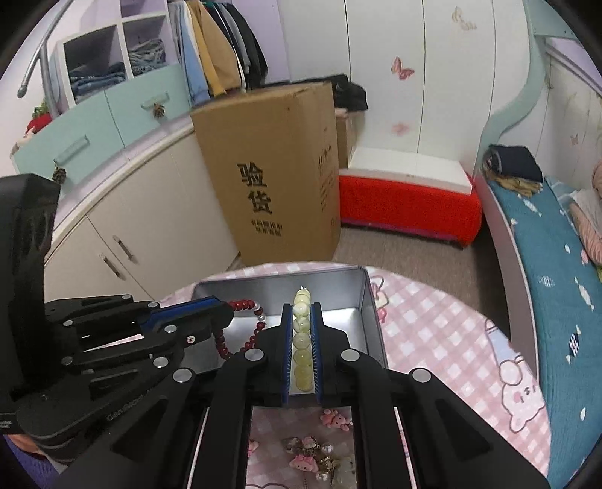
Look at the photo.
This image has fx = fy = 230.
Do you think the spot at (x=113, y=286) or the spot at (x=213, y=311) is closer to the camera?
the spot at (x=213, y=311)
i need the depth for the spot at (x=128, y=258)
59.8 centimetres
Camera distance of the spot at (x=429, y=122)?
99.3 centimetres
